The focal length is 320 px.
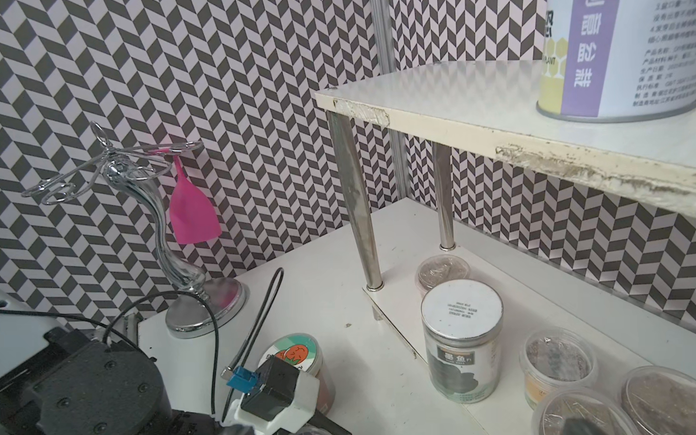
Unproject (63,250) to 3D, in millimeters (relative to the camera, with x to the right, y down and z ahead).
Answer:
(-499, 60, 637)

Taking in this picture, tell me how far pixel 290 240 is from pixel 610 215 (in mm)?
670

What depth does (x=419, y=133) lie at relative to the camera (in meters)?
0.22

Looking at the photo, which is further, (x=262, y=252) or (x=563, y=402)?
(x=262, y=252)

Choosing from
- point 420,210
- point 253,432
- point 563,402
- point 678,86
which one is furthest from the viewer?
point 420,210

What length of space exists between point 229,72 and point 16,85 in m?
0.30

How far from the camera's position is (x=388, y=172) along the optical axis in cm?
92.0

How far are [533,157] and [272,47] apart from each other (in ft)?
2.22

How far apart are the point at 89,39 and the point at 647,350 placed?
0.94m

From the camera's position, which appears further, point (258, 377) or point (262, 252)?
point (262, 252)

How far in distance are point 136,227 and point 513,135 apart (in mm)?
716

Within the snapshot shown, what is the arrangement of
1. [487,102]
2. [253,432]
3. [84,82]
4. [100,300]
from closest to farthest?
1. [253,432]
2. [487,102]
3. [84,82]
4. [100,300]

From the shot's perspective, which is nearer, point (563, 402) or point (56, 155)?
point (563, 402)

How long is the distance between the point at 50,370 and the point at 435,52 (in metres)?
0.72

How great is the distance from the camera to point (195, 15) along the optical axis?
2.094 feet

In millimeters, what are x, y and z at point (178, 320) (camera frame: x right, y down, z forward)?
(-315, 186, 630)

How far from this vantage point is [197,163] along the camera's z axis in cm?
69.5

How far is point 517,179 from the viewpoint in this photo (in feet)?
1.90

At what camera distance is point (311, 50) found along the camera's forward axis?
0.74 metres

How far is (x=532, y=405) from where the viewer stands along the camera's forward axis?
0.963 feet

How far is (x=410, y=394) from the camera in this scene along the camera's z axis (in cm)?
40.7

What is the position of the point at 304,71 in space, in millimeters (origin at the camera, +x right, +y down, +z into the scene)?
(-86, -294, 749)

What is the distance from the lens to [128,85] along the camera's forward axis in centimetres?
62.0
